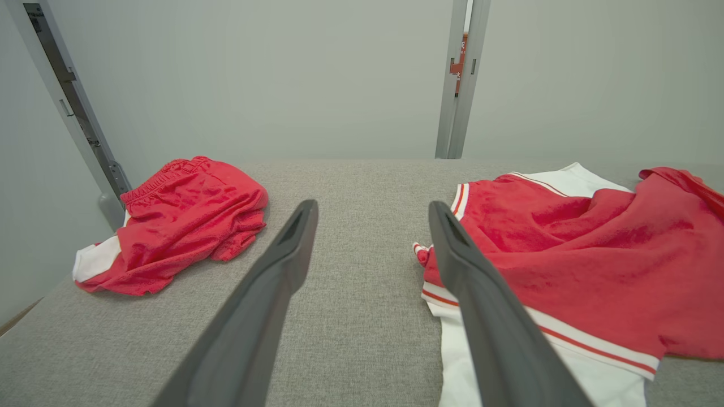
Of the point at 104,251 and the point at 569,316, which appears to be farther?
the point at 104,251

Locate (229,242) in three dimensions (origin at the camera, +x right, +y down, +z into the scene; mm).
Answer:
(-126, 46, 263)

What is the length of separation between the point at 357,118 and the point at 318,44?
195 mm

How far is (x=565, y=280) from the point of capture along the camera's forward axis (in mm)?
207

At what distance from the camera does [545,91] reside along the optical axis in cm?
67.0

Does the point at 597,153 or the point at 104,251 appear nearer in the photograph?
the point at 104,251

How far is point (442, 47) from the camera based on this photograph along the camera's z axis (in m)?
0.63

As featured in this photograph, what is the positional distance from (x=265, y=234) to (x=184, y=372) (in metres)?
0.26

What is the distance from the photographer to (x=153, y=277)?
9.33 inches

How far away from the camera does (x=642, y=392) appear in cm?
16.1

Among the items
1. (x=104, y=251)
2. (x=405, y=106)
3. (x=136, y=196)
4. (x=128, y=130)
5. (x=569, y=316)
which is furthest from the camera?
(x=128, y=130)

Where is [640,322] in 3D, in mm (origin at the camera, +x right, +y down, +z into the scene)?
(207, 94, 191)

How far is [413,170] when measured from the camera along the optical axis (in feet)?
1.38

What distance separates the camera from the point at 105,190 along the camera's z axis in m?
0.61

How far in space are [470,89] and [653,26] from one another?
0.43 meters

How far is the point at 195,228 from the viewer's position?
26.0 cm

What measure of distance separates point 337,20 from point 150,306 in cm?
63.2

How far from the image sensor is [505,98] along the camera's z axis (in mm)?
682

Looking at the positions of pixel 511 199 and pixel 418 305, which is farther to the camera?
pixel 511 199

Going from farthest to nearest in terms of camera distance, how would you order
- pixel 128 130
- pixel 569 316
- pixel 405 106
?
pixel 128 130 > pixel 405 106 > pixel 569 316

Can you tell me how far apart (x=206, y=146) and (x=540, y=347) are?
0.88 meters

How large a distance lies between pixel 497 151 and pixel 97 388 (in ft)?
2.76

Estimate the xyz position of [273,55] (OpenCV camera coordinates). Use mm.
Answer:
(-207, -333, 652)
